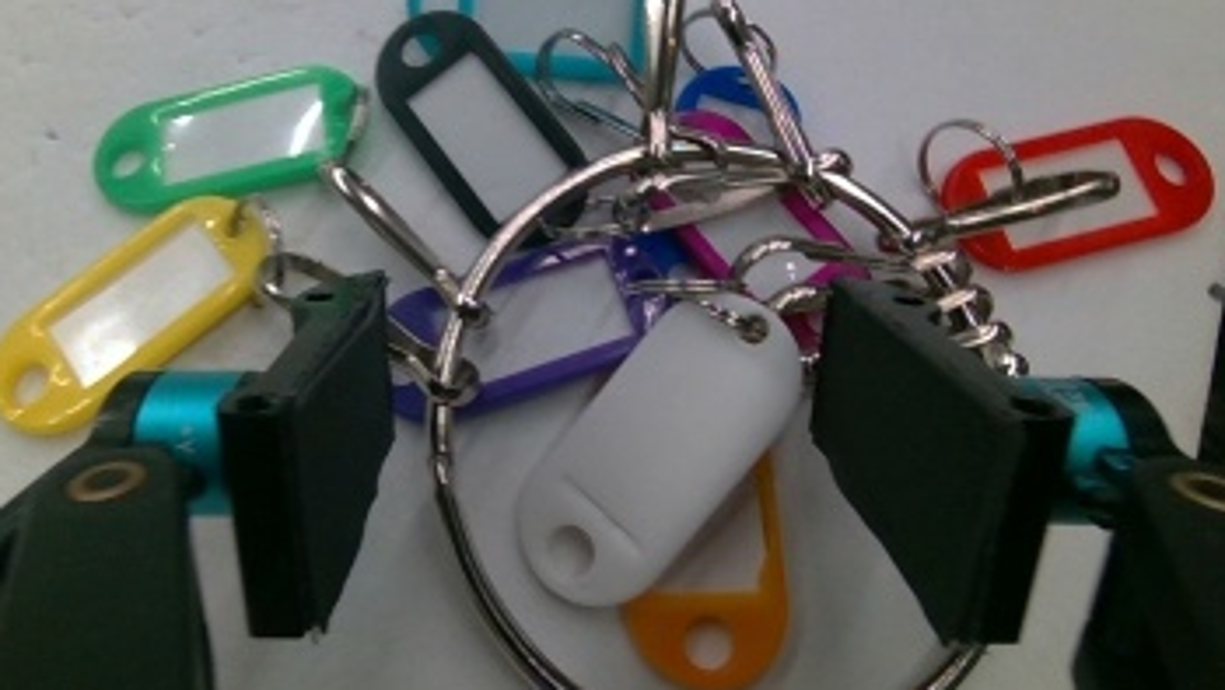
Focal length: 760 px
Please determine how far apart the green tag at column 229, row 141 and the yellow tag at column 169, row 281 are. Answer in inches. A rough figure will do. 1 in
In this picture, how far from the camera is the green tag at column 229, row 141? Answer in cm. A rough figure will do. 13 cm
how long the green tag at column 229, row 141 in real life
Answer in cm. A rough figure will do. 5 cm
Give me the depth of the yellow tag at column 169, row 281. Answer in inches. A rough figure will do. 5 in
